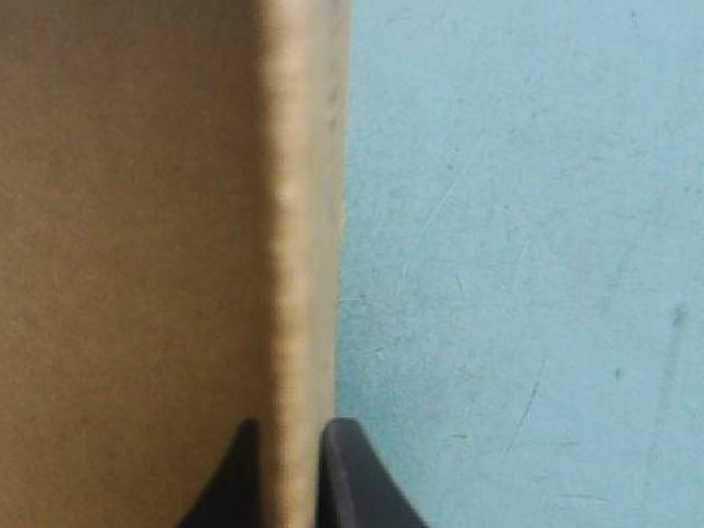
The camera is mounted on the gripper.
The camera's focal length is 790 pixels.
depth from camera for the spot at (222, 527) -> 8.6 centimeters
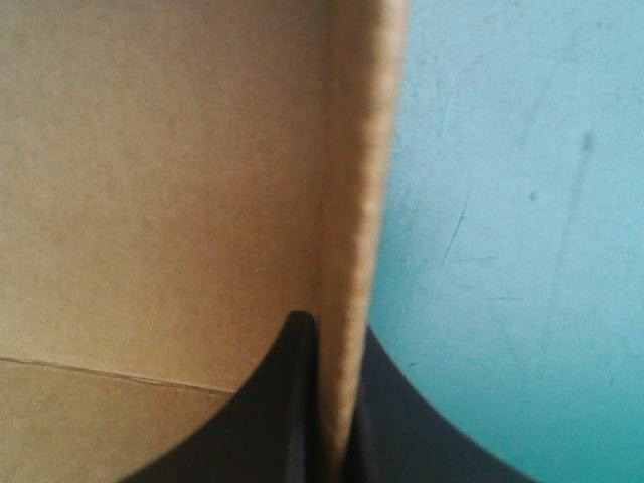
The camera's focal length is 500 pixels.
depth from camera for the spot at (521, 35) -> 25.6 centimeters
